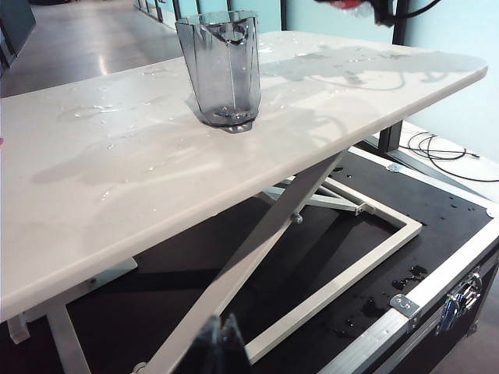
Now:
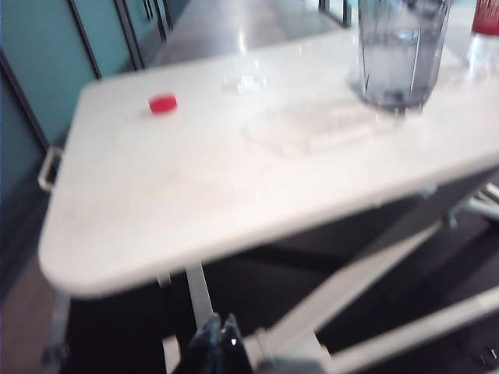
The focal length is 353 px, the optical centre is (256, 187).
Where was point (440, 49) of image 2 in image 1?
[255, 74]
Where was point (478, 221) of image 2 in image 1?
[330, 213]
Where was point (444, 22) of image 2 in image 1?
[254, 51]
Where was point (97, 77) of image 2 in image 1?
out of view
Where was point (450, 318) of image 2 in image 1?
[315, 303]
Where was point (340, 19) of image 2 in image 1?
hidden
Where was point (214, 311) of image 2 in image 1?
[90, 358]
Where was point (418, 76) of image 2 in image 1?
[240, 97]
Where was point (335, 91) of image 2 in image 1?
[177, 114]
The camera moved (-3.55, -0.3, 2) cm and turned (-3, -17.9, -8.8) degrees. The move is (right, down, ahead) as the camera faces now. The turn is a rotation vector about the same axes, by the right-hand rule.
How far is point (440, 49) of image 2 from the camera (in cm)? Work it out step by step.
Match in image 1: (255, 74)
Lens distortion: small
Corrected for the turn = (255, 74) rotated by (3, 17.9, 8.8) degrees = (390, 56)
Shift in x = 390 - 440 = -50 px
Pixels from centre = 390 - 256 = 134 px
Depth = (focal length * move right - pixels from centre * move ahead) / shift = (353 * (-3.55) - 134 * 2) / (-50) = (-1253.15 - 268) / (-50) = -1521.15 / (-50) = 30.4 cm
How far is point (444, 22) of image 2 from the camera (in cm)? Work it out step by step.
Match in image 1: (254, 51)
Lens distortion: small
Corrected for the turn = (254, 51) rotated by (3, 17.9, 8.8) degrees = (393, 31)
Shift in x = 393 - 444 = -51 px
Pixels from centre = 393 - 256 = 137 px
Depth = (focal length * move right - pixels from centre * move ahead) / shift = (353 * (-3.55) - 137 * 2) / (-51) = (-1253.15 - 274) / (-51) = -1527.15 / (-51) = 29.9 cm
